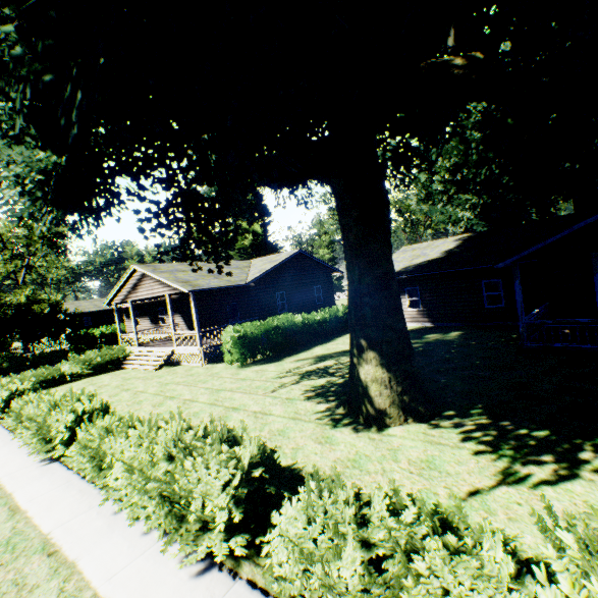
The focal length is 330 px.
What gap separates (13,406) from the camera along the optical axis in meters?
12.6

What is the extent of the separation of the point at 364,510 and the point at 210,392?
1059 centimetres

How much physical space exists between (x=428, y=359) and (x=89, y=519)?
12.3m

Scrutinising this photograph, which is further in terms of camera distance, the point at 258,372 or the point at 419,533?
the point at 258,372

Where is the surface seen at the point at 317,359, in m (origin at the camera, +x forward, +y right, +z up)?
(16.89, 0.98, -3.10)

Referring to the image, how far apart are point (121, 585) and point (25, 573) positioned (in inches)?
72.4

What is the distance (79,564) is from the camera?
526 cm

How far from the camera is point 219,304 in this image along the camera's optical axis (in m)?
25.5

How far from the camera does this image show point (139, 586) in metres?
4.68

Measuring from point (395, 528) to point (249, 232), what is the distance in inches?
1484

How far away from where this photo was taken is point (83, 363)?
21.3 m

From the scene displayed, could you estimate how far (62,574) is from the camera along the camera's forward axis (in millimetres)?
5124

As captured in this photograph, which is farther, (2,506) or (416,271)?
(416,271)

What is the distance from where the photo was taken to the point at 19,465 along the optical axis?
9.32 meters

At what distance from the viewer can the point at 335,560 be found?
12.9ft

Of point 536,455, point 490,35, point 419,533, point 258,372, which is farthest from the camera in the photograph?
point 258,372

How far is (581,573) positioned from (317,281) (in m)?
26.3

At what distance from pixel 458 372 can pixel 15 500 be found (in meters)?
12.9

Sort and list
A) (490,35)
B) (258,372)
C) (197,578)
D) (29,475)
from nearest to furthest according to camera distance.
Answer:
(197,578), (490,35), (29,475), (258,372)

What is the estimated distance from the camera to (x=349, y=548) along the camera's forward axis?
3987 mm

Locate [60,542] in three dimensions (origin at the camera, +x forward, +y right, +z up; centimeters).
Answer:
(586, -415, -425)

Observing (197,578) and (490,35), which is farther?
(490,35)

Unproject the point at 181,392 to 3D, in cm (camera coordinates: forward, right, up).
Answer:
(1445, -509, -409)
